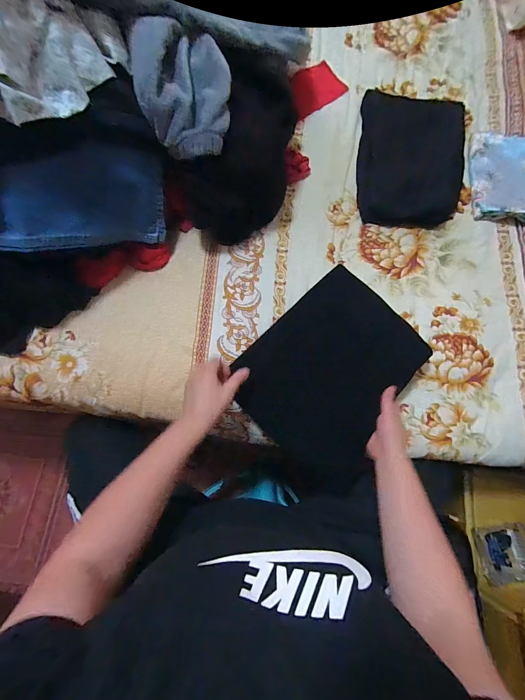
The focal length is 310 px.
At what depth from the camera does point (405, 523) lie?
0.412m

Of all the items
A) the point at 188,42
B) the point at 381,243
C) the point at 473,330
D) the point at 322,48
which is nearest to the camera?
the point at 188,42

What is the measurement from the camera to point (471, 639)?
11.40 inches

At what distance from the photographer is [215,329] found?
0.588m

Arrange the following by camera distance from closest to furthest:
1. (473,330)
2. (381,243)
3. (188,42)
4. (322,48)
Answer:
1. (188,42)
2. (473,330)
3. (381,243)
4. (322,48)

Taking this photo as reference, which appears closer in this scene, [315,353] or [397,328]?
[397,328]

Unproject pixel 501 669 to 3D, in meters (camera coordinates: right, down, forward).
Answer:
(0.433, 0.580, 0.555)

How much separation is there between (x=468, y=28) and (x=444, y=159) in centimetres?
43.1

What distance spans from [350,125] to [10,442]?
1374 mm

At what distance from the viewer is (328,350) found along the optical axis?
607 millimetres

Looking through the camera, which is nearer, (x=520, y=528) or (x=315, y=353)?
(x=315, y=353)

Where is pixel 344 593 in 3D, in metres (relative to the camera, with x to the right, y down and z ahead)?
(0.069, 0.205, 0.259)

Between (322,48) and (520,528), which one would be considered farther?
(322,48)

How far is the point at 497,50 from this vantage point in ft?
2.475

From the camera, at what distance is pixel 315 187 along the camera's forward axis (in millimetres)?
690

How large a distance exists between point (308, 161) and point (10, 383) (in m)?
0.747

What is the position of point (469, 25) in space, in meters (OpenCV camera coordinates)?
(0.531, -0.830, 0.789)

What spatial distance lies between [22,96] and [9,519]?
46.36 inches

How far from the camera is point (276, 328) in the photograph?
616mm

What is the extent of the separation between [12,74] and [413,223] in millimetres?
694

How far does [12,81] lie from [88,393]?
0.444 metres

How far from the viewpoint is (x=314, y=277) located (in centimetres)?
63.2

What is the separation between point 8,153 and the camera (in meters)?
0.421
